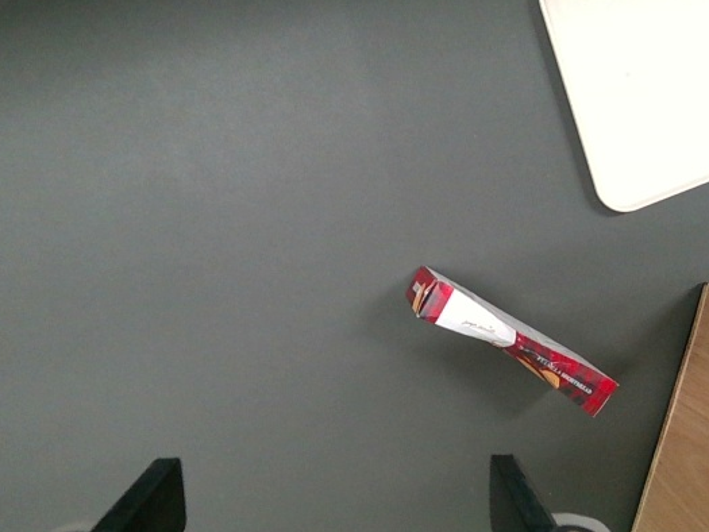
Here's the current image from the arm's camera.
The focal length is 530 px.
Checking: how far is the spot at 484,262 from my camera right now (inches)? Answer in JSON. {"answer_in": 22.9}
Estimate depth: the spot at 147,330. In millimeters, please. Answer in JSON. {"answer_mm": 605}
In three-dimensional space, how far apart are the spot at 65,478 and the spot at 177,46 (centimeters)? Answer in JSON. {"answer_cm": 52.5}
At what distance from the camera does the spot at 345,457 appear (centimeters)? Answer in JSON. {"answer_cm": 62.7}
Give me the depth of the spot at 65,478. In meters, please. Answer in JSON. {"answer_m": 0.641}
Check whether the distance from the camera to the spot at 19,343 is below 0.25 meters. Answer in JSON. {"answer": false}
